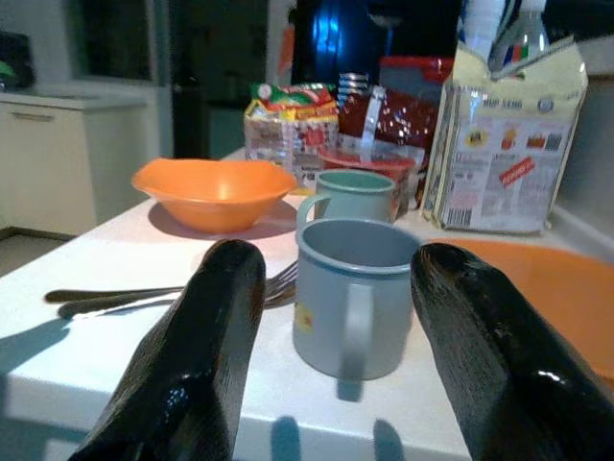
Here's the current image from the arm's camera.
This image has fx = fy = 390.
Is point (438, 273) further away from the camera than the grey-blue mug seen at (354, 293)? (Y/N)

N.

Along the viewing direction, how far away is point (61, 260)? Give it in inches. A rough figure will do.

About 14 in.

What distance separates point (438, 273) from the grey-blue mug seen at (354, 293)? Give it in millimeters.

About 125 mm.

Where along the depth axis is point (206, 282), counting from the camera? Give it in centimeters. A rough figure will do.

About 8 cm.

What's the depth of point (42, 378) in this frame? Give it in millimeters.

About 222 mm.

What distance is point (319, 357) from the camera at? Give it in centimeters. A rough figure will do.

About 24 cm.

